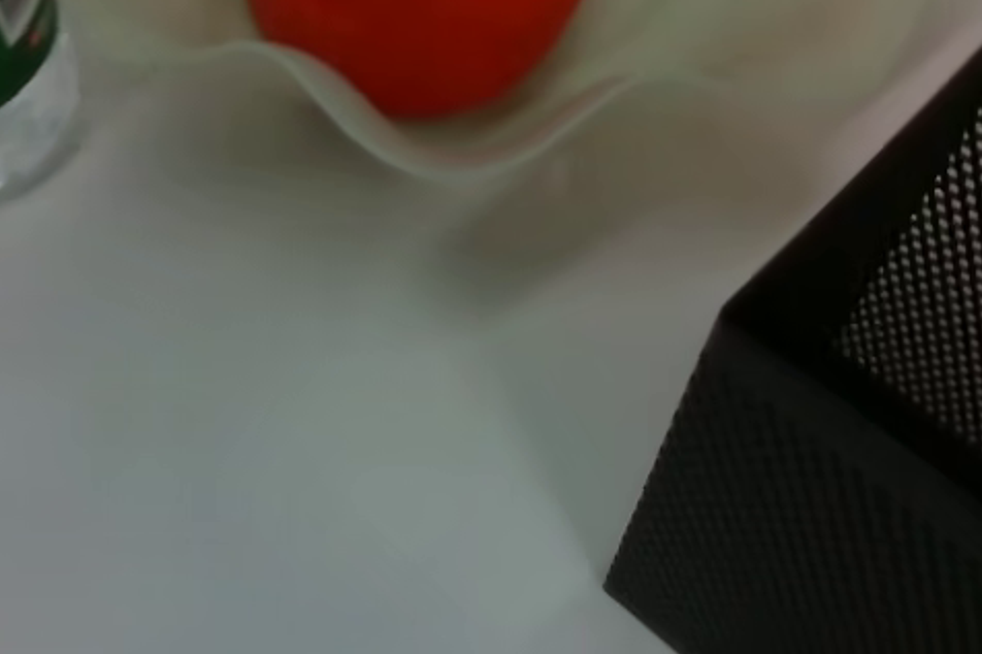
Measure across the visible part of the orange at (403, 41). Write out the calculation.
Real size ≈ 6.4 cm
Endpoints: (269, 41), (555, 41)
Size in the image = 555 − 269 = 286 px
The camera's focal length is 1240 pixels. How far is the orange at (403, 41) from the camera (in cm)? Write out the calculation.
Distance from the camera = focal length × real size / size in the image = 1240 × 6.4 / 286 = 27.7 cm
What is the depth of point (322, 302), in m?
0.281
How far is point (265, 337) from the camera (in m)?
0.278
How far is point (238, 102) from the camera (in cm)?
30.2
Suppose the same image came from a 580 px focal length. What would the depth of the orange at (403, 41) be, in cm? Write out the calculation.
Distance from the camera = focal length × real size / size in the image = 580 × 6.4 / 286 = 13.0 cm
